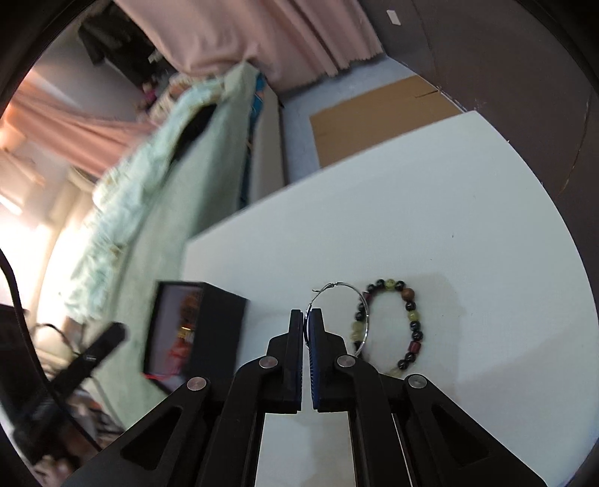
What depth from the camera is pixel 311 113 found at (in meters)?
1.134

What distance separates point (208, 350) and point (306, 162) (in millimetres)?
946

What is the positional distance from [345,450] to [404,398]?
11.4cm

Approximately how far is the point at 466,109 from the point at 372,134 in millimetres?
435

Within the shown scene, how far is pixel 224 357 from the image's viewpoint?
0.191 m

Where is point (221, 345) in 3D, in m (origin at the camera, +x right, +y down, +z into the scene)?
(-0.074, 0.079, 0.190)

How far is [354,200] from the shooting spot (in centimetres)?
20.4

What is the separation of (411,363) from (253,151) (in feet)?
2.505

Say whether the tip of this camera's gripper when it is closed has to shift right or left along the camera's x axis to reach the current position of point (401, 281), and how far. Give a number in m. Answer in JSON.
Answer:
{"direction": "right", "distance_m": 0.069}

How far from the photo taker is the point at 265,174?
0.706 metres

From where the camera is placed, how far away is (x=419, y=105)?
751 mm

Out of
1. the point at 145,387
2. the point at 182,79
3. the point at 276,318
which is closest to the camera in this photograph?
the point at 276,318

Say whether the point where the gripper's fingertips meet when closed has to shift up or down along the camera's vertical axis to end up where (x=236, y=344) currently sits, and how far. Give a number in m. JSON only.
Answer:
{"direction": "down", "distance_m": 0.047}

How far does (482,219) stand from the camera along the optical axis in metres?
0.134

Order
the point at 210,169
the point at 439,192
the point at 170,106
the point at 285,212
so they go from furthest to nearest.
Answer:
the point at 170,106
the point at 210,169
the point at 285,212
the point at 439,192

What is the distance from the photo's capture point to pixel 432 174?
0.553 ft

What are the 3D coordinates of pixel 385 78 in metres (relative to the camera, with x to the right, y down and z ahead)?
(0.461, -1.009, 0.946)

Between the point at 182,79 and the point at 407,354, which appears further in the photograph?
the point at 182,79

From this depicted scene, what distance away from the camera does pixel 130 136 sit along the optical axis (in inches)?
49.88

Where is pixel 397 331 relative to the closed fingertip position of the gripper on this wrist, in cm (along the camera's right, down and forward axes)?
(6.4, 1.5, 1.6)

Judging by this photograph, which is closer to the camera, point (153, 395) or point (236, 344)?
point (236, 344)

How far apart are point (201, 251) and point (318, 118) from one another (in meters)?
1.084

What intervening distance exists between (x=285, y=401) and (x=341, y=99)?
1.363 meters

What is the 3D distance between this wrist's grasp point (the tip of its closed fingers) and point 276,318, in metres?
0.079

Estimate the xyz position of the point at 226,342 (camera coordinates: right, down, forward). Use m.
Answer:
(-0.071, 0.078, 0.196)

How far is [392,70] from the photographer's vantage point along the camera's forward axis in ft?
3.090
